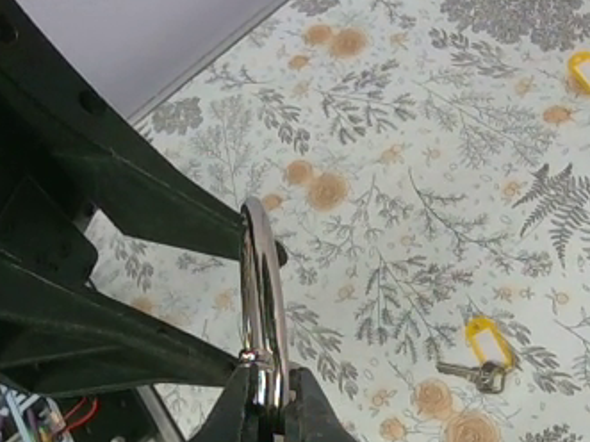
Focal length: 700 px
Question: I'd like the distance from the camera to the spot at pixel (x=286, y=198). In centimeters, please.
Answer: 66.8

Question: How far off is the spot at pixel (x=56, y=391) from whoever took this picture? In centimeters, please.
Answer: 23.5

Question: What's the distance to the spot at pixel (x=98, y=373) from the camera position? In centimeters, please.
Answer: 23.2

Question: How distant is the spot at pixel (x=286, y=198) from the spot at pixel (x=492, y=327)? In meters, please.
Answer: 0.233

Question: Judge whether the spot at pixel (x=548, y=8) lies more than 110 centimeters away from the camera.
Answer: No

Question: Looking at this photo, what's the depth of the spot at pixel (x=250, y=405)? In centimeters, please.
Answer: 11.5

